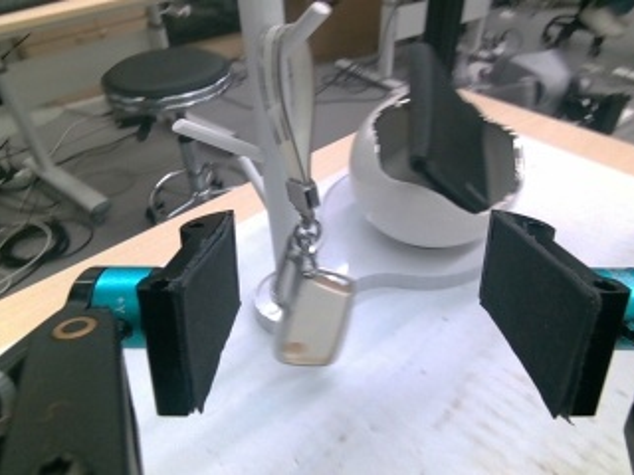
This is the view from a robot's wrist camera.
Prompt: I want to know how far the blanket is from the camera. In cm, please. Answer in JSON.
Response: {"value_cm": null}

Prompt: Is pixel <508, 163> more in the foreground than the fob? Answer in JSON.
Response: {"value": false}

